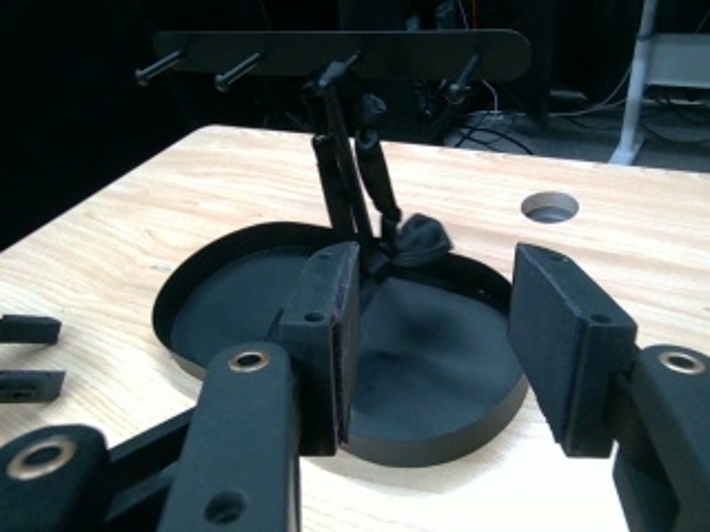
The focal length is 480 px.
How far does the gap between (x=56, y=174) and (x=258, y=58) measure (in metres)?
1.036

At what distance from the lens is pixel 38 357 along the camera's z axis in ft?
1.376

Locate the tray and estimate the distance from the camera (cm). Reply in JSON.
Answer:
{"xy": [227, 318], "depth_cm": 39.9}

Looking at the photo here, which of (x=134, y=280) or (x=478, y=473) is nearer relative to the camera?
(x=478, y=473)

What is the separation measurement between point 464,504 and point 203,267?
296 millimetres

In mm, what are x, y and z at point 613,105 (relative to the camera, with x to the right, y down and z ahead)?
(967, -602, 1718)

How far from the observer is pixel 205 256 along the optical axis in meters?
0.436

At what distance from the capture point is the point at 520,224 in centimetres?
40.8

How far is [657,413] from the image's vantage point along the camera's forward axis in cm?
5.9

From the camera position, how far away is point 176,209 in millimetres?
566

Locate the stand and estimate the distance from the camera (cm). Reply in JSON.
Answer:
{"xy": [336, 49], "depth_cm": 26.6}

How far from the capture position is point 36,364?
0.414 meters

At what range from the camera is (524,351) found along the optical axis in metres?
0.095

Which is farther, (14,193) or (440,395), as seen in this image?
(14,193)

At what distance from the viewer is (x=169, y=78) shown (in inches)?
52.33

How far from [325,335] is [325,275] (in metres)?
0.020

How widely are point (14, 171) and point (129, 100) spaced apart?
1.057 feet

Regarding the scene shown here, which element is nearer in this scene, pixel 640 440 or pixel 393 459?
pixel 640 440

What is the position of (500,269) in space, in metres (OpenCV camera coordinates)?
(0.115, 0.003, 0.372)
